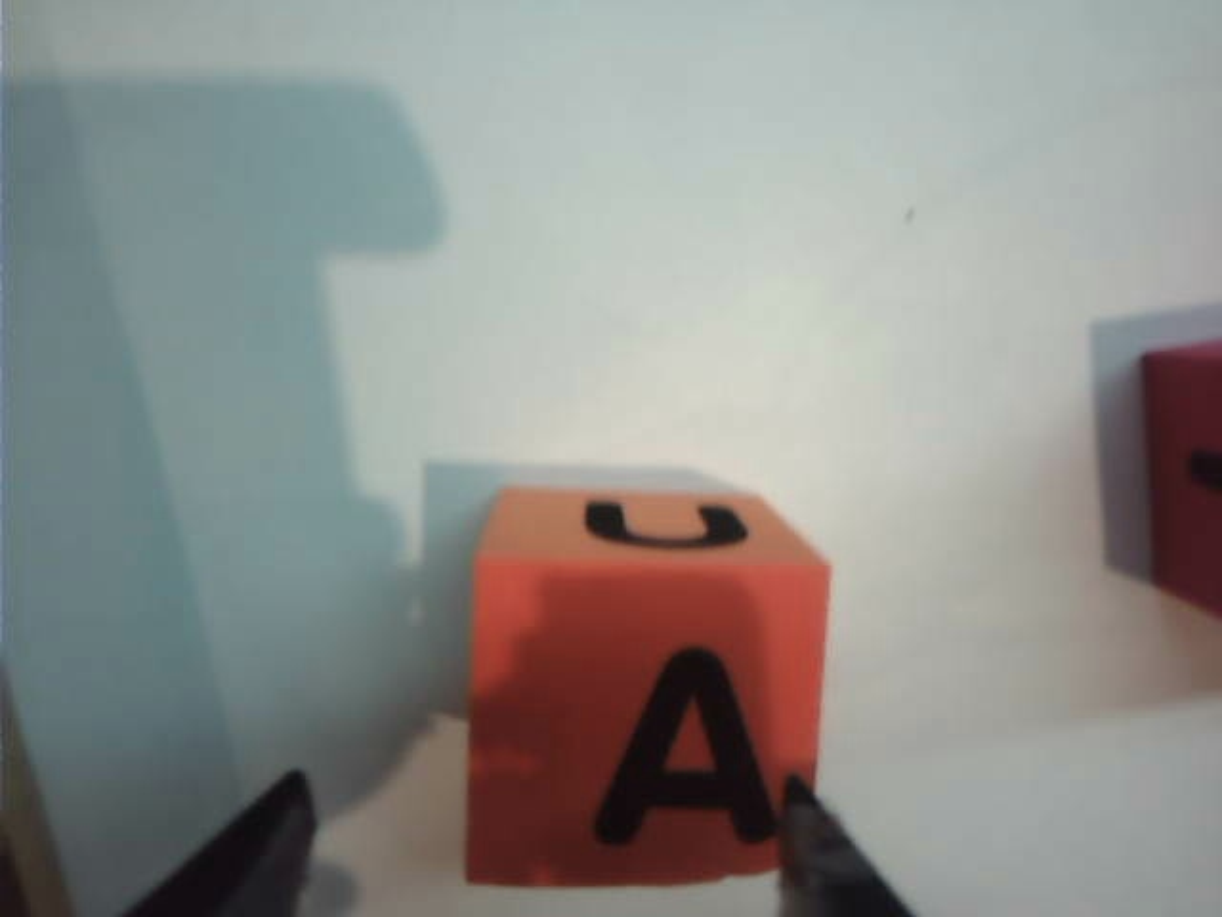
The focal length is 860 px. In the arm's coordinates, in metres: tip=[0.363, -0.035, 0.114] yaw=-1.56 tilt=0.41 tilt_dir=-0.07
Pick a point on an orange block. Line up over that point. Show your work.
Orange block: pixel (646, 644)
Spot straight below the gripper: (555, 705)
Gap right in the picture ≈ 0.012 m
Gap up in the picture ≈ 0.009 m
Picture right, in the arm's axes = (cos(yaw), sin(yaw)) = (cos(-1.56), sin(-1.56)) = (0.011, -1.000)
Picture up, in the arm's axes = (-sin(yaw), cos(yaw)) = (1.000, 0.011)
Move = gap right × picture right + gap up × picture up = 0.012 × (0.011, -1.000) + 0.009 × (1.000, 0.011) = (0.009, -0.012) m
New position = tip + move = (0.363, -0.035) + (0.009, -0.012) = (0.372, -0.047) m
Distance to move = √(0.009² + (-0.012)²) = 0.015 m
Lined up to begin with (within 0.02 m)? 0.015 < 0.02, so yes
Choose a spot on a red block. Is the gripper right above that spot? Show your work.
Red block: pixel (1186, 373)
Spot straight below the gripper: (555, 705)
Gap right in the picture ≈ 0.116 m
Gap up in the picture ≈ 0.051 m
Picture right, in the arm's axes = (cos(yaw), sin(yaw)) = (cos(-1.56), sin(-1.56)) = (0.011, -1.000)
Picture up, in the arm's axes = (-sin(yaw), cos(yaw)) = (1.000, 0.011)
Move = gap right × picture right + gap up × picture up = 0.116 × (0.011, -1.000) + 0.051 × (1.000, 0.011) = (0.052, -0.115) m
New position = tip + move = (0.363, -0.035) + (0.052, -0.115) = (0.415, -0.150) m
Distance to move = √(0.052² + (-0.115)²) = 0.126 m
Lined up (within 0.02 m)? 0.126 ≥ 0.02, so no
